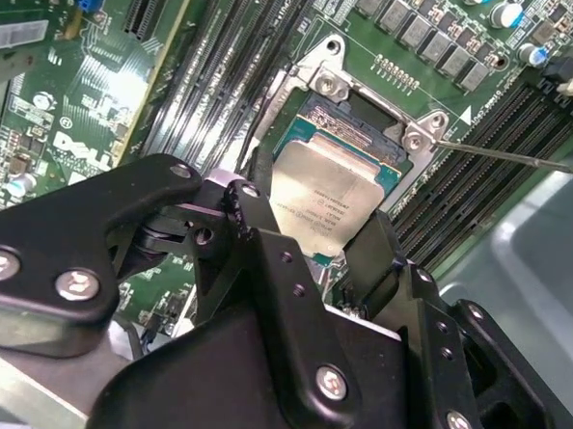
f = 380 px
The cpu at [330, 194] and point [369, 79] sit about 5.6 centimeters from each other.
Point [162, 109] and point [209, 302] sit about 9.9 centimeters from each other.
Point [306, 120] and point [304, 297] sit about 7.5 centimeters from each other.
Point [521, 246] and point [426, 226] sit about 4.4 centimeters from each other.
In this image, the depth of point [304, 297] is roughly 7.6 centimeters.
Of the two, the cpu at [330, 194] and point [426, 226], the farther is point [426, 226].
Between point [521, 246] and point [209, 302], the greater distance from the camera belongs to point [521, 246].
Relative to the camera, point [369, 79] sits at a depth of 16.0 centimeters.
